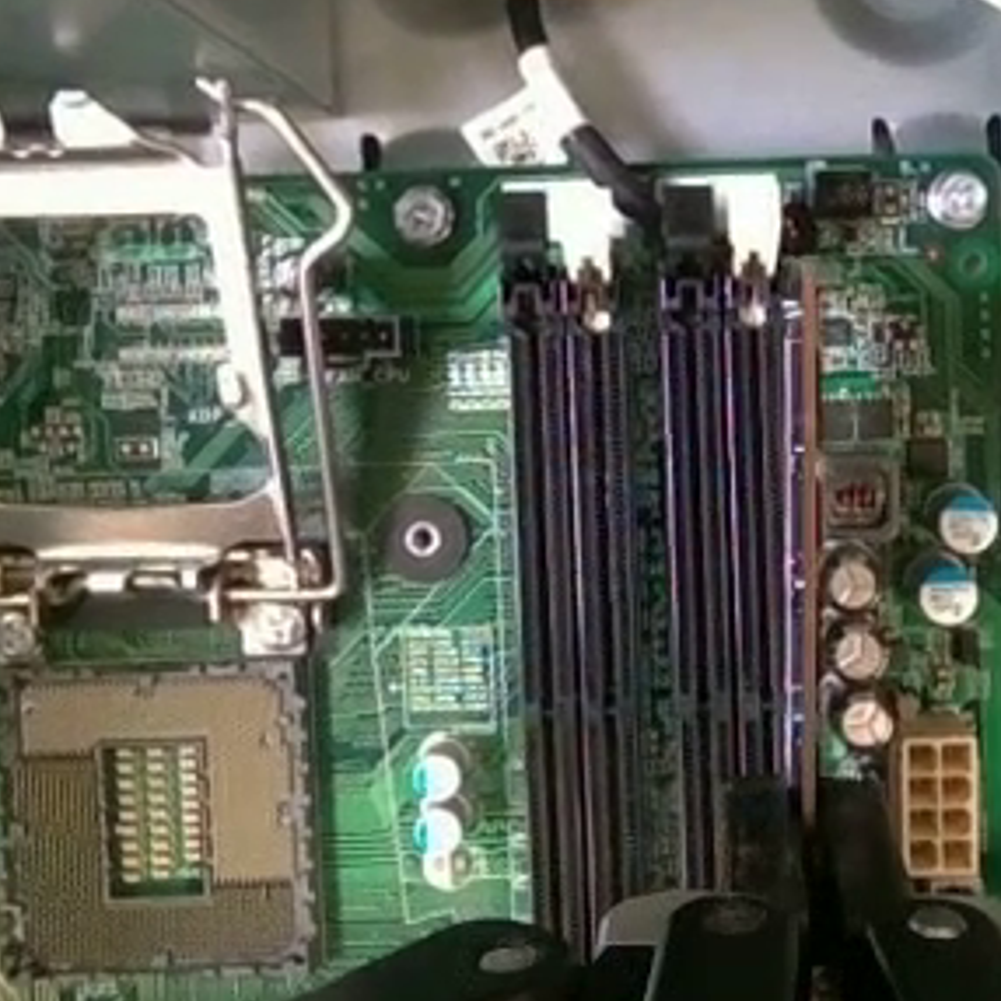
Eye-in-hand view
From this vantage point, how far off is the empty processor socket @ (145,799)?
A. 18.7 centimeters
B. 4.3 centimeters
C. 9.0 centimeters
A
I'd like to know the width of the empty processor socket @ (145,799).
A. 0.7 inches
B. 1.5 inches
B
